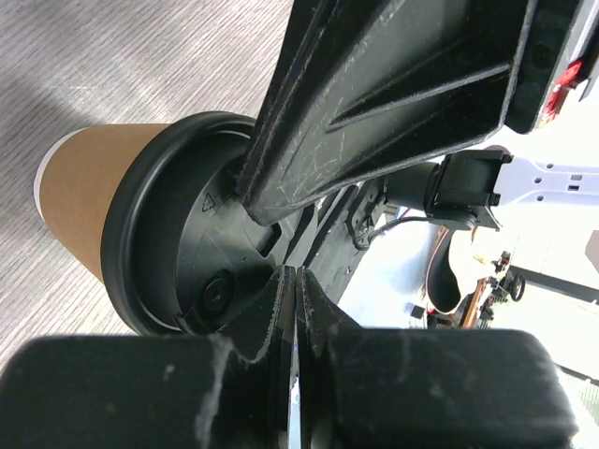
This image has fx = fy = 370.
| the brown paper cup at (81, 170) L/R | Left. |
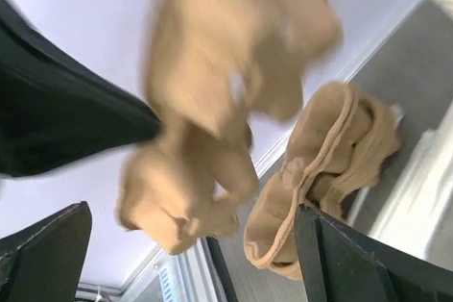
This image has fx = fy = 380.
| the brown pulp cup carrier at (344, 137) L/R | Right. |
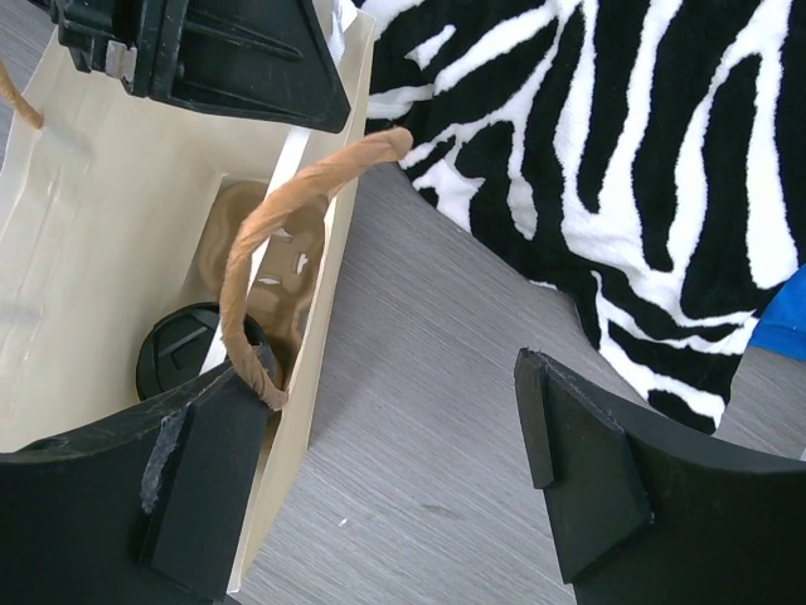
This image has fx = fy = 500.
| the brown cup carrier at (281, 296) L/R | Left. |
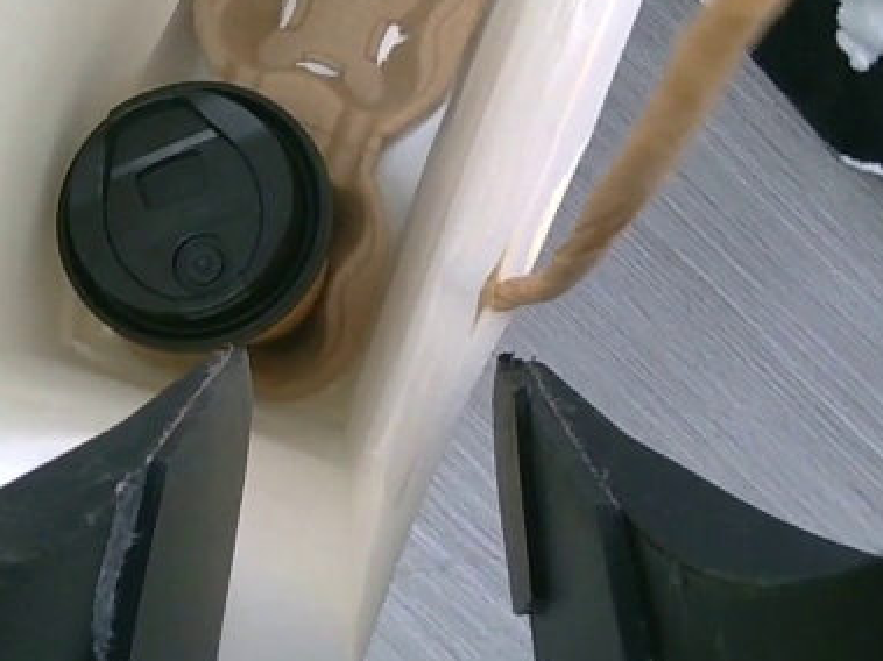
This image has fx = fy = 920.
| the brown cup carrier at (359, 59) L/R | Left. |
